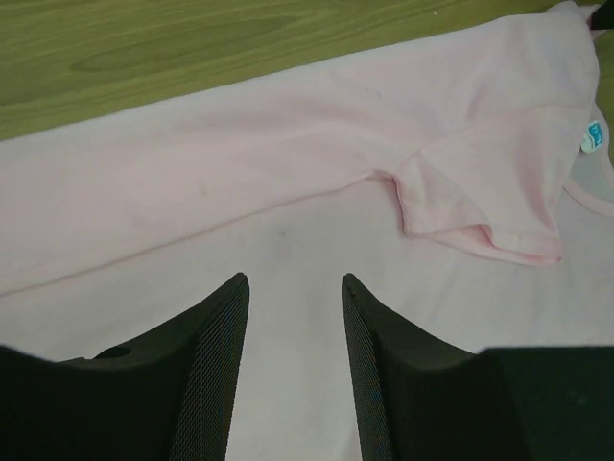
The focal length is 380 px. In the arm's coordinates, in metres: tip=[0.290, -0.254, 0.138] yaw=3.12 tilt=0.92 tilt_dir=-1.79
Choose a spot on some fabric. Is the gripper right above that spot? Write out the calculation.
Fabric: at (472, 115)
Spot straight below the gripper: (258, 265)
Offset right in the image ≈ 0.172 m
Offset up in the image ≈ 0.119 m
Image right, in the arm's axes = (cos(yaw), sin(yaw)) = (cos(3.12), sin(3.12)) = (-1.000, 0.022)
Image up, in the arm's axes = (-sin(yaw), cos(yaw)) = (-0.022, -1.000)
Move = offset right × image right + offset up × image up = 0.172 × (-1.000, 0.022) + 0.119 × (-0.022, -1.000) = (-0.175, -0.115) m
Goal = tip + move = (0.290, -0.254) + (-0.175, -0.115) = (0.115, -0.369) m
Length of the move = √((-0.175)² + (-0.115)²) = 0.209 m
Lined up (within 0.02 m)? 0.209 ≥ 0.02, so no
